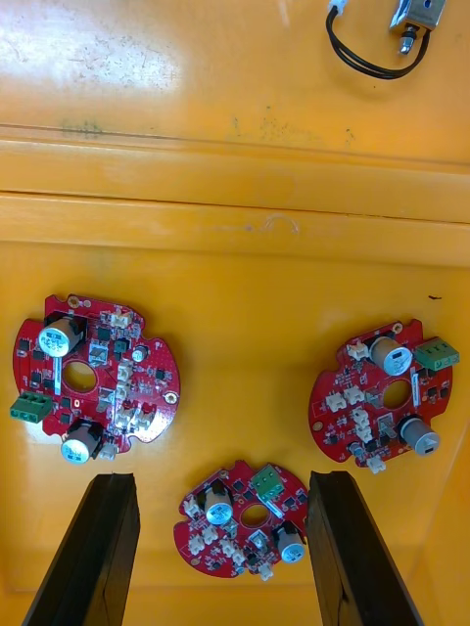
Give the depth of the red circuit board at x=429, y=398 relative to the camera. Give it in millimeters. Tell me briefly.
Looking through the camera, the red circuit board at x=429, y=398 is about 227mm away.
